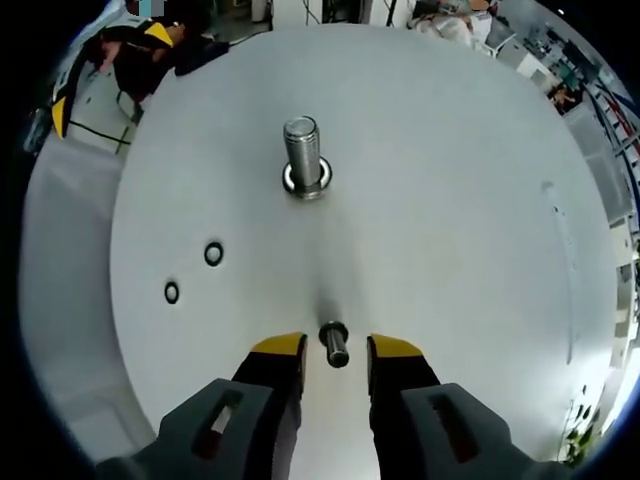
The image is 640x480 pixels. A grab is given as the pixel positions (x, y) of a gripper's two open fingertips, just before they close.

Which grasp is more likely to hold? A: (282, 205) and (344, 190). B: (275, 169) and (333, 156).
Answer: B

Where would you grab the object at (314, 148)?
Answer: [[273, 163], [336, 160]]

